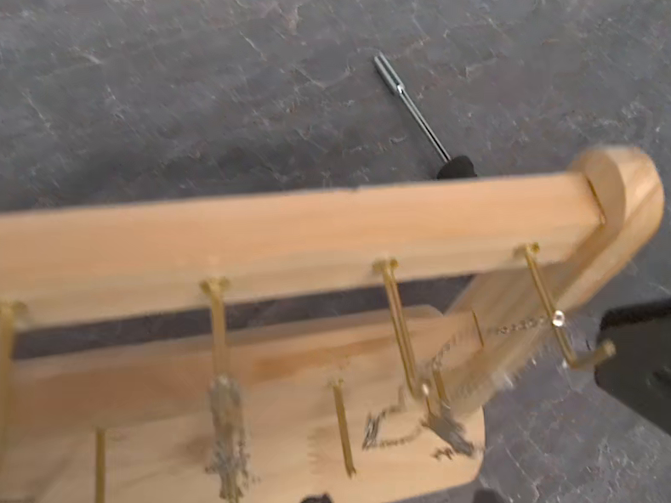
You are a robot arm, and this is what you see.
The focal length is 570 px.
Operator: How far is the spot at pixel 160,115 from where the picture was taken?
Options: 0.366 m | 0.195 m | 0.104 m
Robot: 0.366 m
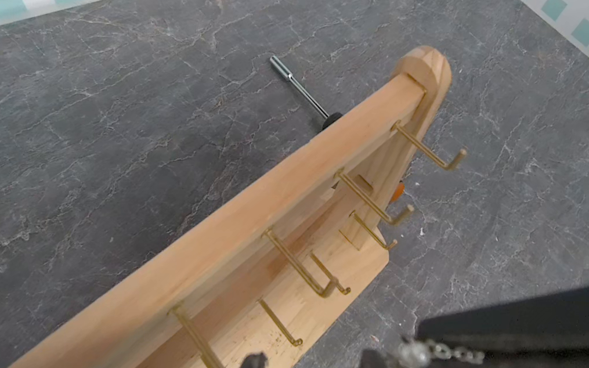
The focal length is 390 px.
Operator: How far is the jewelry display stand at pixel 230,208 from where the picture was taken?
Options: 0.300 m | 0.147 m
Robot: 0.147 m
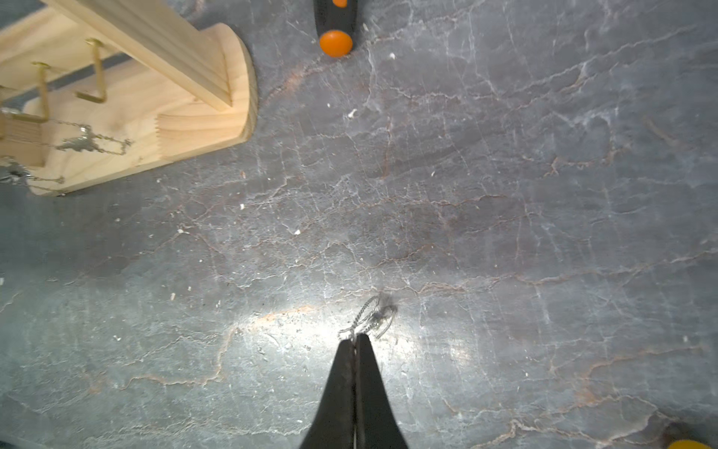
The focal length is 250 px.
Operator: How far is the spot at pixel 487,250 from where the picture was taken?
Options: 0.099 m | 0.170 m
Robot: 0.170 m
